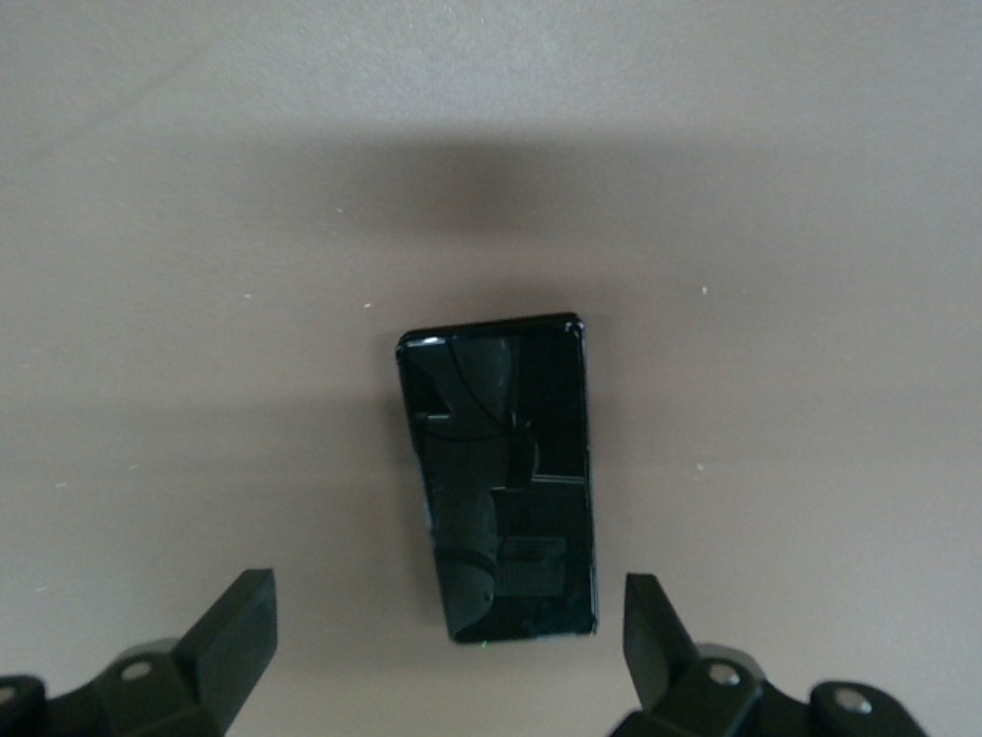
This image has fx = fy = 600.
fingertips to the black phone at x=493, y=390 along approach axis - 69 mm
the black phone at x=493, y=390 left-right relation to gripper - Right
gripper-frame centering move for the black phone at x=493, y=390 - Right: 11 mm; up: 45 mm
